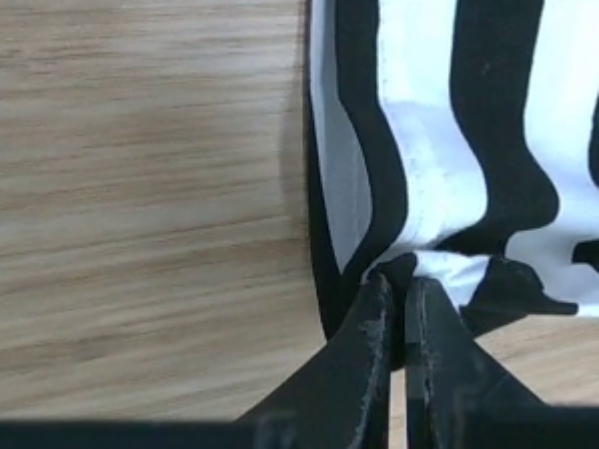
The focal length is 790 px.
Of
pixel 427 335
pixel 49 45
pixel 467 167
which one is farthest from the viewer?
pixel 467 167

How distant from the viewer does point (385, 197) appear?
150 millimetres

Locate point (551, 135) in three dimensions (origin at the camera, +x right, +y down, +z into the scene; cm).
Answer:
(5.5, -1.9, 16.5)

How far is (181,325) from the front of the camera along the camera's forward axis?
155mm

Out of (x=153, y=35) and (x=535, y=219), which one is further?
(x=535, y=219)

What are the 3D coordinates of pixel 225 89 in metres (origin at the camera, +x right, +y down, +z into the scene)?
(-0.013, -0.024, 0.145)

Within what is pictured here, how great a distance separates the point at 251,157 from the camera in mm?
150

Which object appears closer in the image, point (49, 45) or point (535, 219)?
point (49, 45)

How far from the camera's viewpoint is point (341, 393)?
91mm

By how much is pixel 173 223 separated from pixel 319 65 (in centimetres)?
4.0

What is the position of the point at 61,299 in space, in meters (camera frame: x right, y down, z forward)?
(-0.042, 0.013, 0.148)

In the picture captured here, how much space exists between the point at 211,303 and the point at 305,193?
2.8 centimetres

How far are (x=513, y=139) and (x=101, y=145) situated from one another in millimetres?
82

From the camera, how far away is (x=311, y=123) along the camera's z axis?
0.151 metres

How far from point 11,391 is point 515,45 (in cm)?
11.6

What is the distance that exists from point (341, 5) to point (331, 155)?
0.028 metres

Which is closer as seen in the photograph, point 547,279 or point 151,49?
point 151,49

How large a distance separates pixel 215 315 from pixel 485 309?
54 millimetres

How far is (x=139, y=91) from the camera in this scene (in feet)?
0.462

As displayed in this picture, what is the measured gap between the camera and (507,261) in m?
0.160

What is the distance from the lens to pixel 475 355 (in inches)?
3.99

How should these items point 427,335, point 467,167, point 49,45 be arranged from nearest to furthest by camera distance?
point 427,335, point 49,45, point 467,167

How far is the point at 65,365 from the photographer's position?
0.151 m
